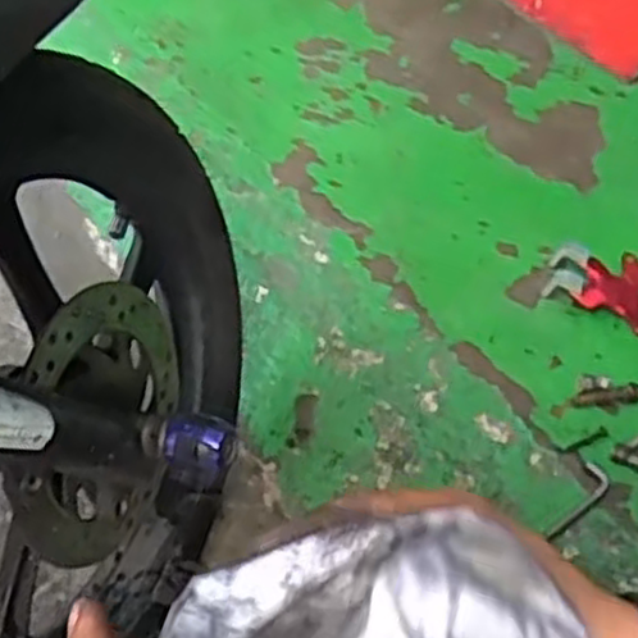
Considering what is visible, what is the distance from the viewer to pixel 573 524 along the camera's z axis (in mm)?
842

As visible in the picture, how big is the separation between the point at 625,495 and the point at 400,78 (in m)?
0.639

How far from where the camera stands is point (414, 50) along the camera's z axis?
4.268 ft

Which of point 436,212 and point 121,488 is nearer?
point 121,488

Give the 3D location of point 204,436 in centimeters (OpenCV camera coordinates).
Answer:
(-7.1, 7.2, 58.1)

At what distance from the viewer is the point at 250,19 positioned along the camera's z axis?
1282mm

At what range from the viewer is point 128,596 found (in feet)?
2.381

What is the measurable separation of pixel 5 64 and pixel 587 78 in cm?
92.3

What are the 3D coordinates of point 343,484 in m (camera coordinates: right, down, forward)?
(0.021, 0.151, 0.878)

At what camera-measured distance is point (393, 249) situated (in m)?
1.028

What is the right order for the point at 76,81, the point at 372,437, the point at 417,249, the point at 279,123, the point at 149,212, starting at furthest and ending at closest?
1. the point at 279,123
2. the point at 417,249
3. the point at 372,437
4. the point at 149,212
5. the point at 76,81

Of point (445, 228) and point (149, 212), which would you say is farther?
point (445, 228)

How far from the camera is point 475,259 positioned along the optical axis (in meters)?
1.038

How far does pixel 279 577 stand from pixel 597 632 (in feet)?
0.409

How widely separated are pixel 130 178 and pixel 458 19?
0.827 metres

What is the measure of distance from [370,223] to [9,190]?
1.766 ft

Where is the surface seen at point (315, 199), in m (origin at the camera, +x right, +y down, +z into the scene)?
(-0.005, -0.135, 1.067)

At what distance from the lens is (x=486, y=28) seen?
1.348 meters

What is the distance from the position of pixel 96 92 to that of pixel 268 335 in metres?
0.400

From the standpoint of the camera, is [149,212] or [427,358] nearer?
[149,212]

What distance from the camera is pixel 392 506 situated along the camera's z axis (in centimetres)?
35.8

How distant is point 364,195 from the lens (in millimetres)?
1077

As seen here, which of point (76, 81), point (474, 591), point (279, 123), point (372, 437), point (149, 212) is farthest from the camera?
point (279, 123)
